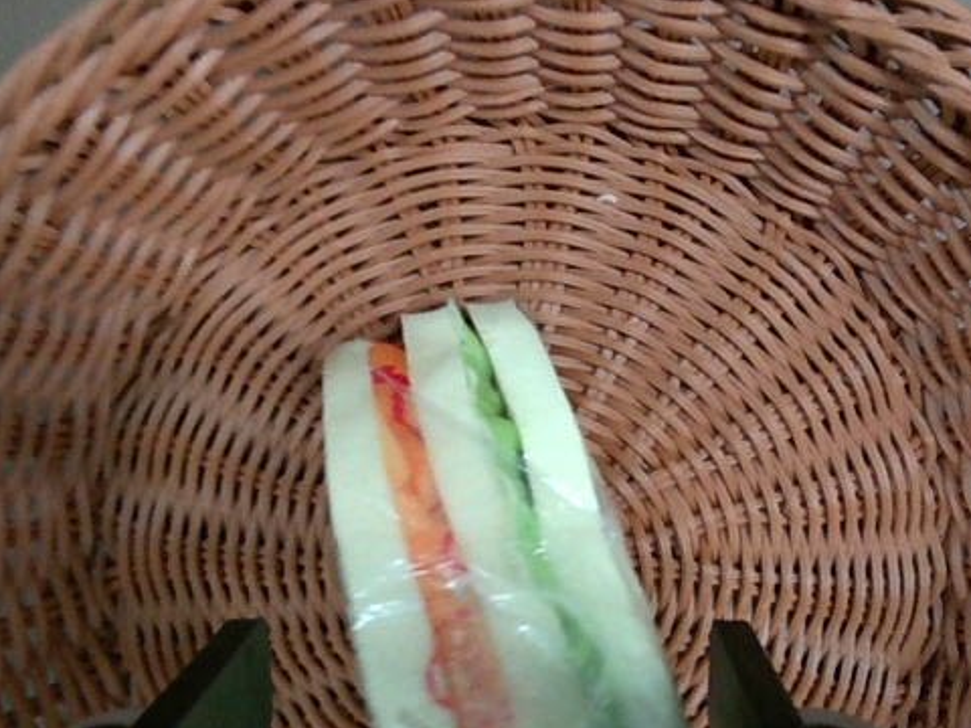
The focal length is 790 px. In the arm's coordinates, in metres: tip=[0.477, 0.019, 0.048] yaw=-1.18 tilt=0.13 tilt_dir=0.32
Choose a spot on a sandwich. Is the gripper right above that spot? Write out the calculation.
Sandwich: at (490, 597)
Spot straight below the gripper: (495, 637)
Offset right in the picture ≈ 0.000 m
Offset up in the picture ≈ 0.016 m
Picture right, in the arm's axes = (cos(yaw), sin(yaw)) = (cos(-1.18), sin(-1.18)) = (0.381, -0.925)
Picture up, in the arm's axes = (-sin(yaw), cos(yaw)) = (0.925, 0.381)
Move = offset right · picture right + offset up · picture up = 0.000 · (0.381, -0.925) + 0.016 · (0.925, 0.381) = (0.015, 0.006) m
New position = tip + move = (0.477, 0.019) + (0.015, 0.006) = (0.492, 0.025) m
Distance to move = √(0.015² + 0.006²) = 0.016 m
Lined up (within 0.02 m)? 0.016 < 0.02, so yes
